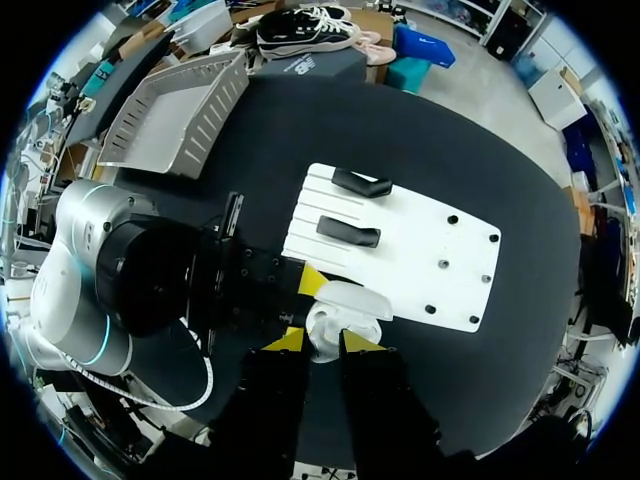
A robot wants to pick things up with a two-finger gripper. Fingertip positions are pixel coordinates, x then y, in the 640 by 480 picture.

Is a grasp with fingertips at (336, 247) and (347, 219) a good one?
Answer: Yes

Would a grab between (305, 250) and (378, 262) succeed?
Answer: No

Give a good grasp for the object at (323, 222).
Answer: [[341, 251], [351, 217]]

